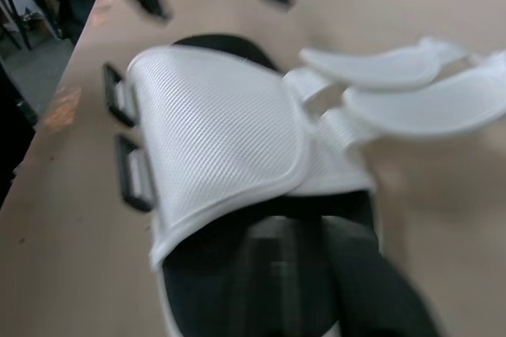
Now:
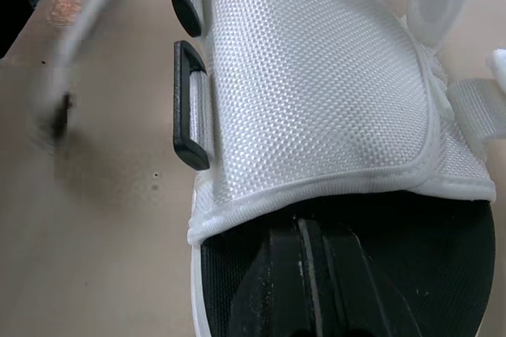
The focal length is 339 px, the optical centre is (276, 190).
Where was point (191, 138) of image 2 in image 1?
[136, 192]
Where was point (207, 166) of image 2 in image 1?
[151, 208]
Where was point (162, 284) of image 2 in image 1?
[143, 310]
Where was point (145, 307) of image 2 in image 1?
[132, 330]
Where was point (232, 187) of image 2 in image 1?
[169, 218]
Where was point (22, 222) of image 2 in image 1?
[31, 288]
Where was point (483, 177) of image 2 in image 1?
[363, 174]
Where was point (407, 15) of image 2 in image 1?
[290, 74]
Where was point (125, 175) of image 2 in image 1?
[107, 237]
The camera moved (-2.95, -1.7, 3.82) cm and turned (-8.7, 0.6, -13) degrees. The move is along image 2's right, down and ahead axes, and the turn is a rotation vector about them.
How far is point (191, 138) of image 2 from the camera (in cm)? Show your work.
Same point in image 1: (136, 192)
Lens distortion: small
Corrected for the turn = (136, 192) rotated by (8.7, -0.6, 13) degrees = (138, 108)
Shift in x = 138 - 191 = -53 px
Pixels from centre = 138 - 276 = -138 px
Depth = (focal length * move right - pixels from centre * move ahead) / shift = (339 * (-2.95) - (-138) * 3.82) / (-53) = (-1000.05 - (-527.16)) / (-53) = -472.89 / (-53) = 8.9 cm
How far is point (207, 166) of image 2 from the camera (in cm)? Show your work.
Same point in image 1: (151, 208)
Lens distortion: small
Corrected for the turn = (151, 208) rotated by (8.7, -0.6, 13) degrees = (151, 127)
Shift in x = 151 - 207 = -56 px
Pixels from centre = 151 - 276 = -125 px
Depth = (focal length * move right - pixels from centre * move ahead) / shift = (339 * (-2.95) - (-125) * 3.82) / (-56) = (-1000.05 - (-477.5)) / (-56) = -522.55 / (-56) = 9.3 cm
